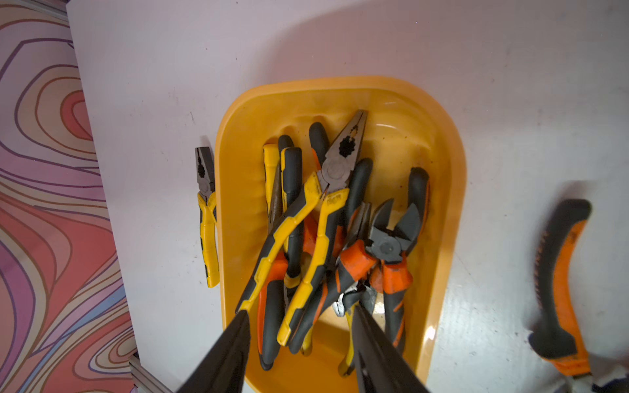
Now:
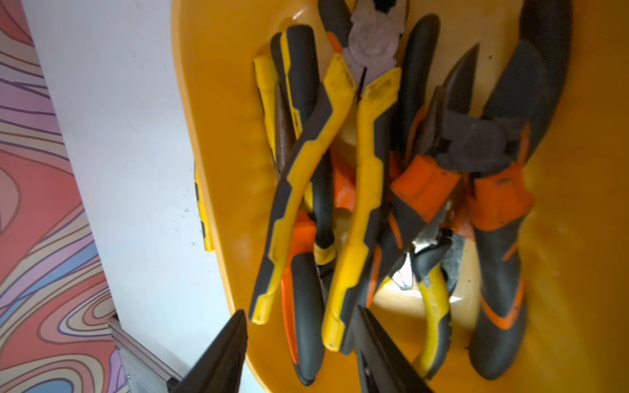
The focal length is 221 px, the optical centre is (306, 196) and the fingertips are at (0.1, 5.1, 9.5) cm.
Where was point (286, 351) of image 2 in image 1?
[256, 344]
